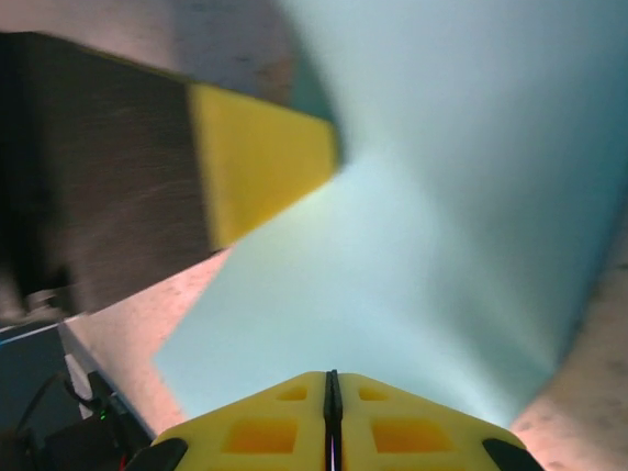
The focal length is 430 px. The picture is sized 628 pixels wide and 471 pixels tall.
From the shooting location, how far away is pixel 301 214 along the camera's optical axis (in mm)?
135

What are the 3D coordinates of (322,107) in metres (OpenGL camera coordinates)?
(0.002, 0.035, -0.116)

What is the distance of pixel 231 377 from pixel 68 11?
238mm

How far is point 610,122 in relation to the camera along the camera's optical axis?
67 millimetres

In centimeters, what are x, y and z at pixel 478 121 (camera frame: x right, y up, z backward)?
(3.3, 2.3, -8.4)

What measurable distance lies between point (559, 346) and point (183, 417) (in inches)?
10.40

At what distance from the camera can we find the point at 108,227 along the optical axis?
0.300 ft

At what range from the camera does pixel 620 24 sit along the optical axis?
6.3 centimetres

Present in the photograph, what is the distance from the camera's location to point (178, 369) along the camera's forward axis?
0.882ft

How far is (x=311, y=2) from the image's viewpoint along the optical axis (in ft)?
0.361

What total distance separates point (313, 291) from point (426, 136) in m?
0.066

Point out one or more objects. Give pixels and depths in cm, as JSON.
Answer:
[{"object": "paper", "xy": [457, 186], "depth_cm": 9.1}]

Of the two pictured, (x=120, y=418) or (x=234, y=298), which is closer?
(x=234, y=298)

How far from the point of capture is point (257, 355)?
7.18 inches

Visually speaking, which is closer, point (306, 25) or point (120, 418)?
point (306, 25)

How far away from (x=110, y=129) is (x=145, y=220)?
0.063 ft

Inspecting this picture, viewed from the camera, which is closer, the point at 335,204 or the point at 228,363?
the point at 335,204

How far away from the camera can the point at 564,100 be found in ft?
0.234
